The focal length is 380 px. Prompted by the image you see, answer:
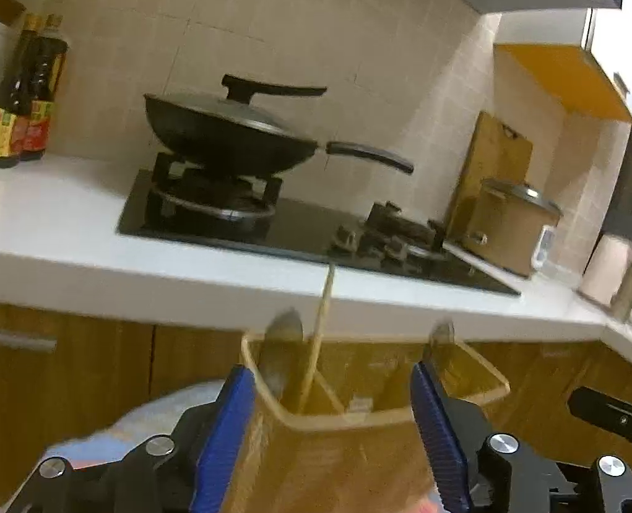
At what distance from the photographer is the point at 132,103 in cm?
74.3

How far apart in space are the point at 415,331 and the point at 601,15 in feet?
3.649

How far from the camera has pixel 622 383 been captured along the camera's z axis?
732 mm

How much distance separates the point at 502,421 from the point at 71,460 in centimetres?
87.1

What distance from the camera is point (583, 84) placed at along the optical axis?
0.958 m

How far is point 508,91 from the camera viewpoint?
3.684ft

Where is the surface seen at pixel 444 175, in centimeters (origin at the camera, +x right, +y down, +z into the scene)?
(40.5, -26.2, 114.7)

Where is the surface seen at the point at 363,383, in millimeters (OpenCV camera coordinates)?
(33, 90, 260)

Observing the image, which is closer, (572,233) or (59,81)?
(59,81)

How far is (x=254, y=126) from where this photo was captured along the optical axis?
1.613 ft

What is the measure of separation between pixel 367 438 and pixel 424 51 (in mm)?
1080

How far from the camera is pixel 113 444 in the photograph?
0.244 meters

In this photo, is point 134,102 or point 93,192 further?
point 134,102

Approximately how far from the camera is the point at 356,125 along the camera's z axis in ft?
3.205

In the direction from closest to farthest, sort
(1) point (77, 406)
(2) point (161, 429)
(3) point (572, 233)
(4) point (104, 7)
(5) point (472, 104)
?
1. (2) point (161, 429)
2. (1) point (77, 406)
3. (4) point (104, 7)
4. (5) point (472, 104)
5. (3) point (572, 233)

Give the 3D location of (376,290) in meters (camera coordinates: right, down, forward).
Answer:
(0.074, 0.041, 0.459)

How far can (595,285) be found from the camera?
100.3 cm

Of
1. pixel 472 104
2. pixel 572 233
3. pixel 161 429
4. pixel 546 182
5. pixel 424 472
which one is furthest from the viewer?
pixel 546 182

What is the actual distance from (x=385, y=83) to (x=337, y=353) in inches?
36.10

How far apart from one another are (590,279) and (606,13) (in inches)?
34.80

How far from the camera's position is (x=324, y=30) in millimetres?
839

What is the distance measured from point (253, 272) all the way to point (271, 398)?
0.777 ft

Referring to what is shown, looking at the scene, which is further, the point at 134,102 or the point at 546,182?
the point at 546,182
